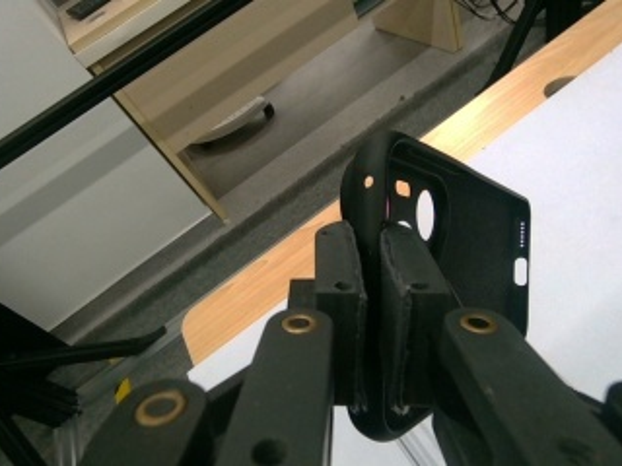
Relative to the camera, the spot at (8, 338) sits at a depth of 1.19 m.
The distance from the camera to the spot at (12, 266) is 1.31 m.
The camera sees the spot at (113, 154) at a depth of 1.26 m.
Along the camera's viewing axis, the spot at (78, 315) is 1.48 m out.
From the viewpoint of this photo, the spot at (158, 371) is 1.31 m away.
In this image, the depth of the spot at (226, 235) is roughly 1.54 m.
